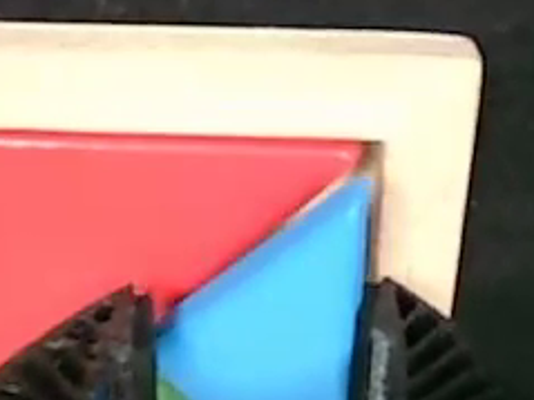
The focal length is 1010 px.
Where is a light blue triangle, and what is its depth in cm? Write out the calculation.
Location: (258, 347)
Edges: (162, 335), (352, 350)
Apparent size = √((352 - 162)² + (350 - 335)²) = 191 px
True size ≈ 2.3 cm
Depth = focal length × true size / apparent size = 1010 × 2.3 / 191 = 12.2 cm
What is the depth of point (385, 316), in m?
0.120
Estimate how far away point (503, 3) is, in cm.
12.0
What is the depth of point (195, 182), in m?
0.123
